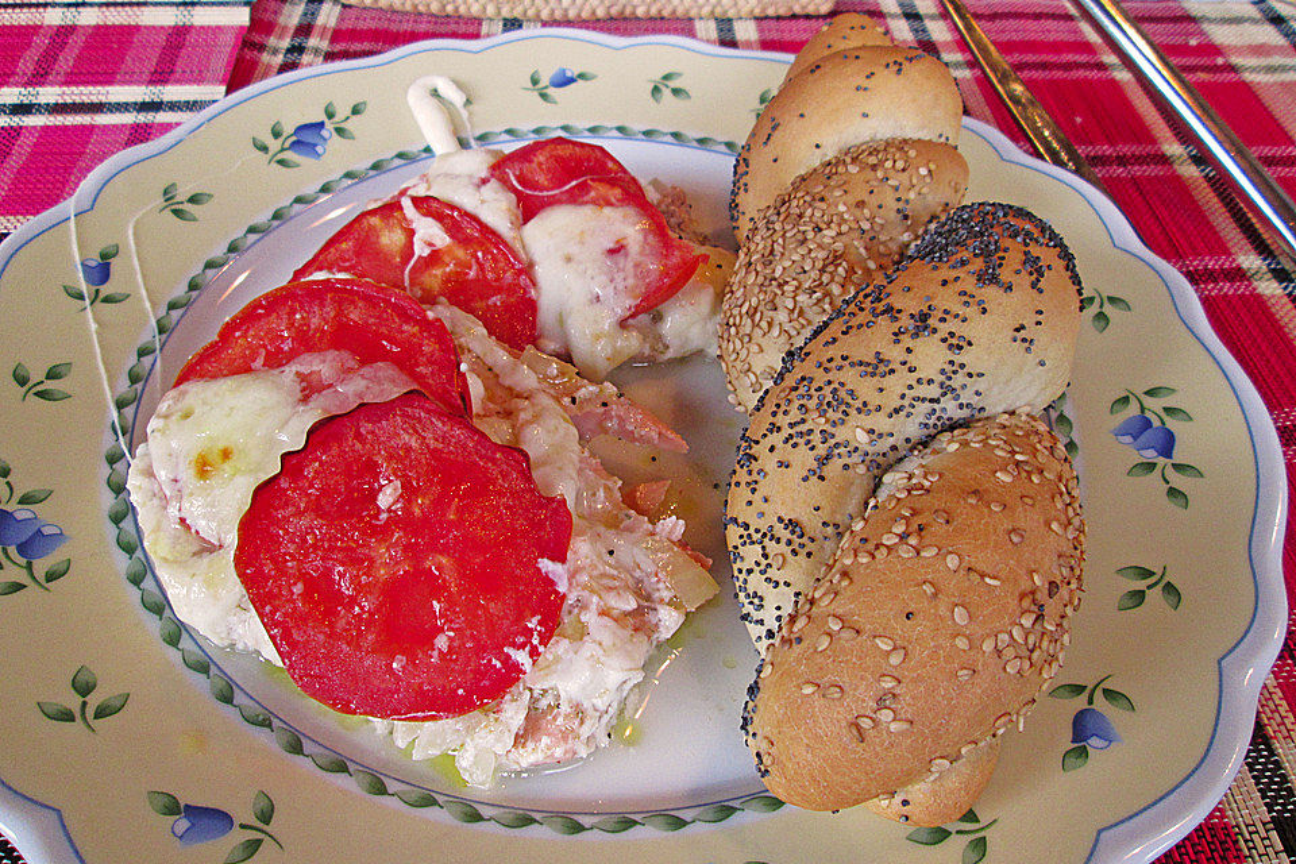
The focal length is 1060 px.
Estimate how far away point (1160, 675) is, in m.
0.21
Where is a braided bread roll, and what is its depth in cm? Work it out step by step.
Location: (914, 528)
Edge pixels: (849, 803), (979, 204)
Apparent size = sqrt((979 - 849)^2 + (803 - 204)^2) = 613 px
Real size: about 11.3 cm
Distance from the camera = focal length * real size / apparent size = 1060 * 11.3 / 613 = 19.5 cm
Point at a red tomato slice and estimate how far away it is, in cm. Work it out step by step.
Location: (404, 563)
Edge pixels: (261, 488), (547, 639)
Apparent size = sqrt((547 - 261)^2 + (639 - 488)^2) = 323 px
Real size: about 6.1 cm
Distance from the camera = focal length * real size / apparent size = 1060 * 6.1 / 323 = 20.0 cm
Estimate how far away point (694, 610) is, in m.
0.24
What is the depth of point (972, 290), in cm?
20.3
